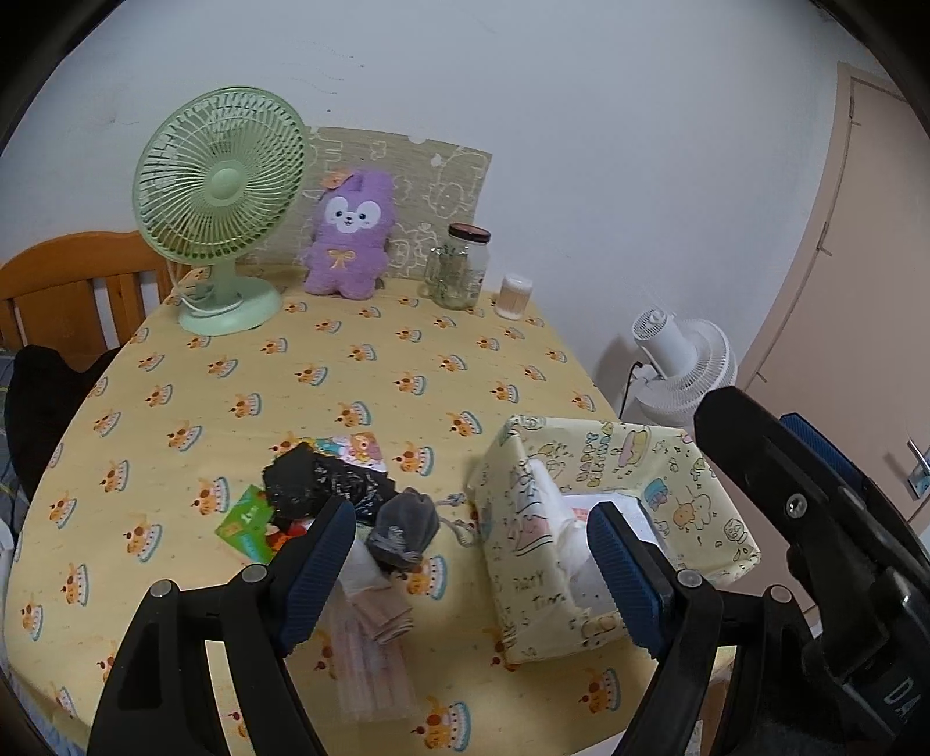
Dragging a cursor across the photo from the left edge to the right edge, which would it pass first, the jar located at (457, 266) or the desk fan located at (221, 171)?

The desk fan

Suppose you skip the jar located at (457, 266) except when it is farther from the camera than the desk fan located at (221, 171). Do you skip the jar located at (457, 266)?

No

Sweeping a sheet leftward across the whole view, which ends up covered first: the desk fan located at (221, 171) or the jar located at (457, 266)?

The jar

